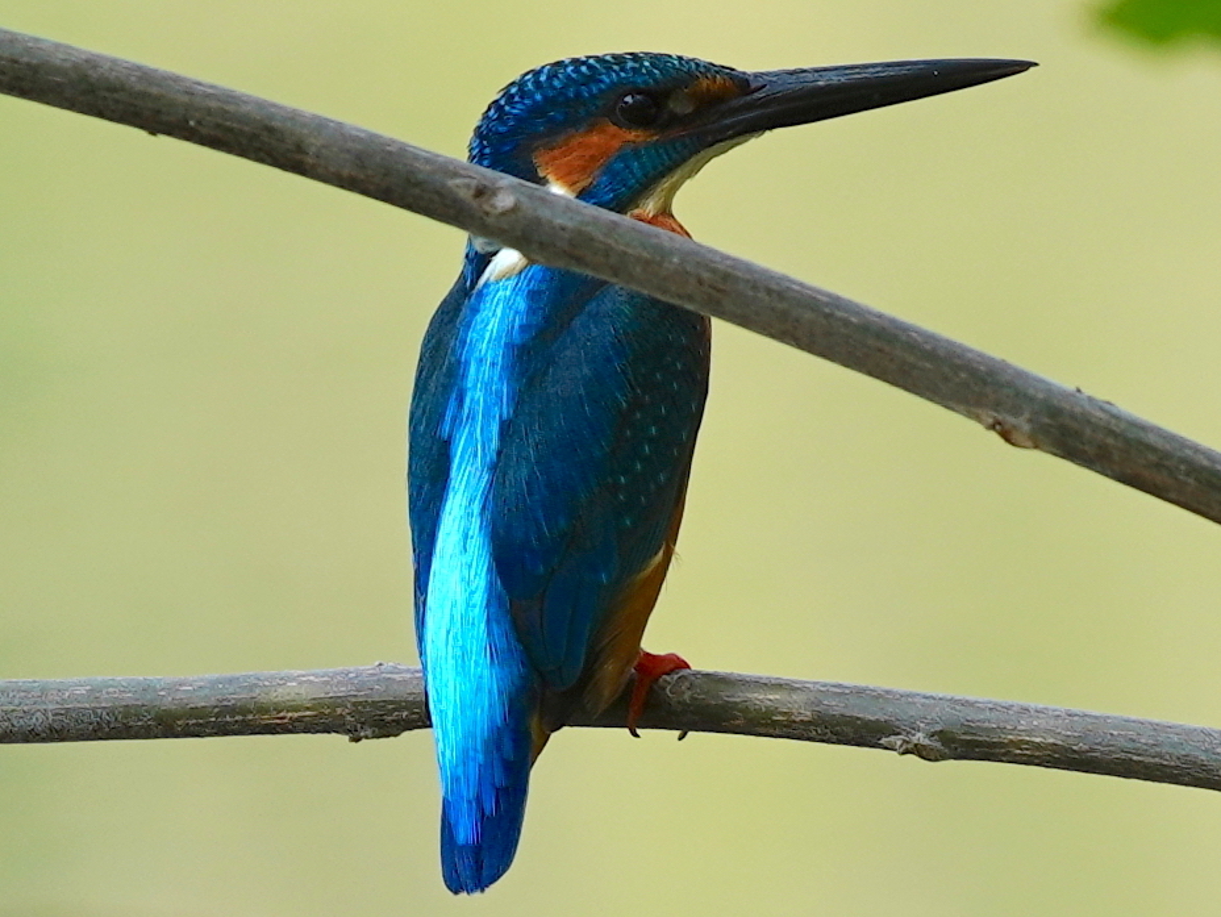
Distance of the point at column 657, row 326 relative to the kingfisher seen at column 573, row 421? Give it in cm. A rough figure will do. Reply in plain English. Answer: That's roughly 2 cm.
Need the farther of the point at column 657, row 326 and the point at column 1041, row 403 from the camera. Reply in plain English. Answer: That's the point at column 657, row 326.
Checking: how far is the kingfisher from my camera right now? Give it in cm. A rough figure will do. Reply in plain English. Answer: I'd estimate 28 cm.
Please tell me the depth of the point at column 634, row 196 as seen from the camera. Give it in cm. A rough figure will do. Reply in plain English. Answer: Looks like 31 cm.
